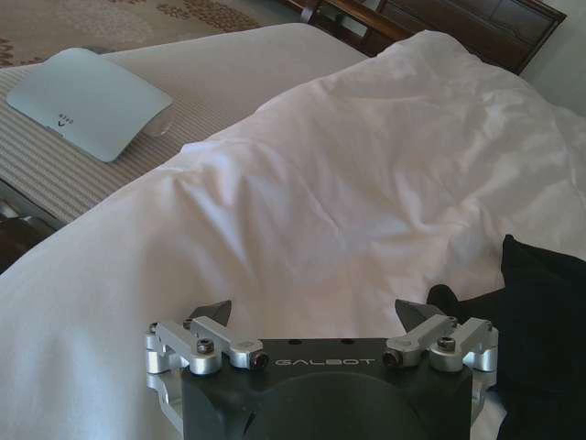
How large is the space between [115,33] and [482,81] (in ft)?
5.427

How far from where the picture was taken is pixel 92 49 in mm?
1561

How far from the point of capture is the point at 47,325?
0.526 feet

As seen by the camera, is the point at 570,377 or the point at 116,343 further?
the point at 570,377

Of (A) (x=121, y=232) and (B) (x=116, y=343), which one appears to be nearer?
(B) (x=116, y=343)

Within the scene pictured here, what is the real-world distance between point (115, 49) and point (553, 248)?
6.062 ft

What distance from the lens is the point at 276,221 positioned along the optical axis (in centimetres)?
29.1

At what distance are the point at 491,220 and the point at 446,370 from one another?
377 mm

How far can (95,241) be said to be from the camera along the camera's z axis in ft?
0.661

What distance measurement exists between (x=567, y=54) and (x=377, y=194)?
10.670ft

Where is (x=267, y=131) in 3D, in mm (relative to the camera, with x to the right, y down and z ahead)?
(-25, -88, 343)

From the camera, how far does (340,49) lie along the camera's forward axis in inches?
54.98

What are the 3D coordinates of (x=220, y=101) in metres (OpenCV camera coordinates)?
(-0.158, -0.264, 0.772)

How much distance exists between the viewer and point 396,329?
0.288m

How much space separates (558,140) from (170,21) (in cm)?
207.0

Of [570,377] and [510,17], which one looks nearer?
[570,377]

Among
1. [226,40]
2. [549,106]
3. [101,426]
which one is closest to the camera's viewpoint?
[101,426]

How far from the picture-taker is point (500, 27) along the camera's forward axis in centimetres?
240.3

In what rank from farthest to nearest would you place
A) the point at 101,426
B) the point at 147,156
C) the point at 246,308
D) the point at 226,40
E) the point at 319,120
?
the point at 226,40, the point at 147,156, the point at 319,120, the point at 246,308, the point at 101,426

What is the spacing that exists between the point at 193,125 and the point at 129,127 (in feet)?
0.510

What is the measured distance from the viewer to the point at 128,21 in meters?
1.874

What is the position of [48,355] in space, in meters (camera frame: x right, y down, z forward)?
(-0.105, 0.056, 0.154)

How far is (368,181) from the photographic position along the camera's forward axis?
1.277 ft
